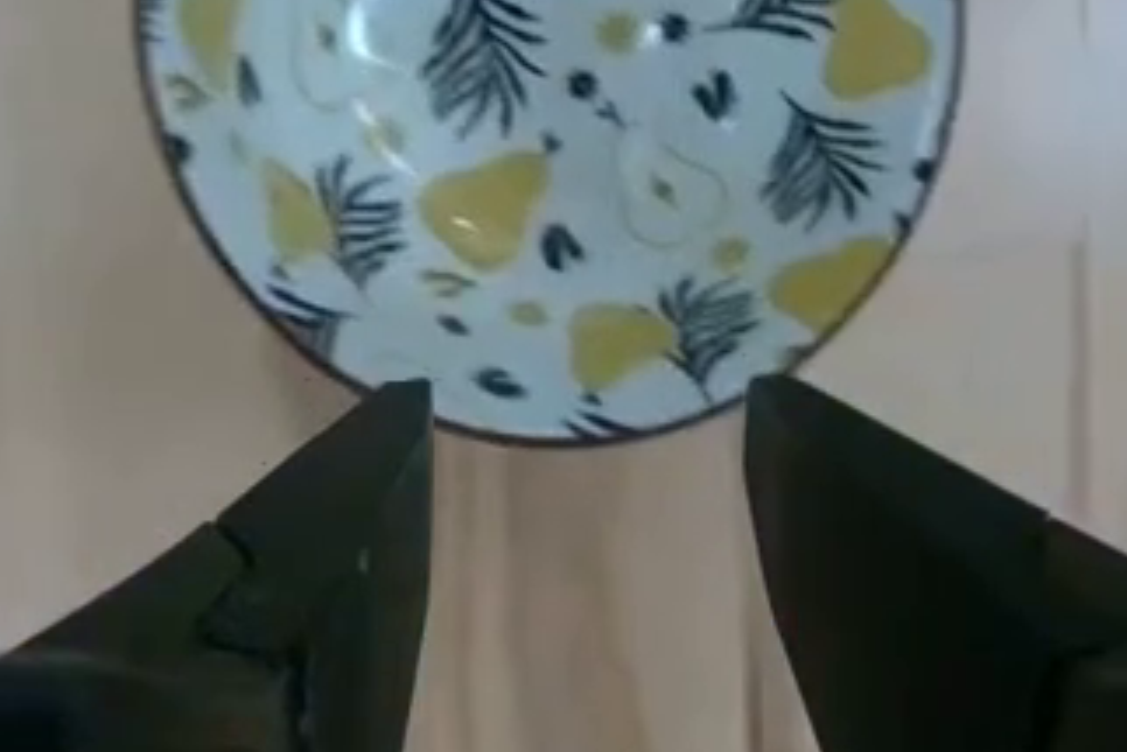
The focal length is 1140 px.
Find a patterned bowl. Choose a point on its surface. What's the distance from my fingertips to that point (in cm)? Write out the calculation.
Where the fingertips would meet: at (603, 435), depth: about 11.0 cm
Patterned bowl: at (554, 12), depth: about 20.1 cm
Forward = object depth - fingertip depth = 20.1 - 11.0 = 9.1 cm
Right of the fingertips: about 0.0 cm
Down from the fingertips: about -5.9 cm
Distance = sqrt(forward^2 + right^2 + down^2) = sqrt(9.1^2 + 0.0^2 + (-5.9)^2) = 10.8 cm
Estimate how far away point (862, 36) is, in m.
0.181
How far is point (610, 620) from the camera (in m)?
0.219
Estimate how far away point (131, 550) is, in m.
0.195
